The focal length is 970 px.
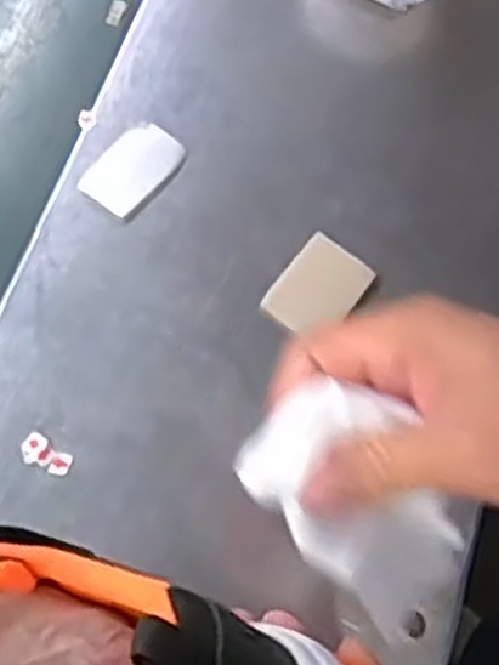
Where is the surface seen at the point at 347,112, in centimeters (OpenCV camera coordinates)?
(5.9, -13.2, 57.0)

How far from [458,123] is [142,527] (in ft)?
0.956

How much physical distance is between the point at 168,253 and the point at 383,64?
18.1 cm

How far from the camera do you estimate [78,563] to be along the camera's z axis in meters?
0.337

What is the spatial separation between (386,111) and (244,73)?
0.290ft

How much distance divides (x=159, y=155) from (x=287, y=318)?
11.7 centimetres

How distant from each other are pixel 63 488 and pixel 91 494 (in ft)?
0.047

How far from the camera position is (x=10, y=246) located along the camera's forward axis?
56.2 centimetres

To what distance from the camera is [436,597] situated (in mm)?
502

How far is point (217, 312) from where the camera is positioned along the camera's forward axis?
0.529m

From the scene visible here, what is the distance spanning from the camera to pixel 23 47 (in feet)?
1.923

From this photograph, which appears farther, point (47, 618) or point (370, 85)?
point (370, 85)

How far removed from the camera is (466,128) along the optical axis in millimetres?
574

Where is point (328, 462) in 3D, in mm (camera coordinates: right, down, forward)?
(23, 38, 307)

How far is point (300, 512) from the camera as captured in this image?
306mm

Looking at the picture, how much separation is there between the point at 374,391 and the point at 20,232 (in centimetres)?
30.7

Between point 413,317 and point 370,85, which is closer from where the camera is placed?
point 413,317

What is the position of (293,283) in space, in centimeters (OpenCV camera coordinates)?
(2.3, -2.7, 52.8)

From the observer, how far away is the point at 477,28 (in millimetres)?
594

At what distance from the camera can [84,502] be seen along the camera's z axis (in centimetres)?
50.5
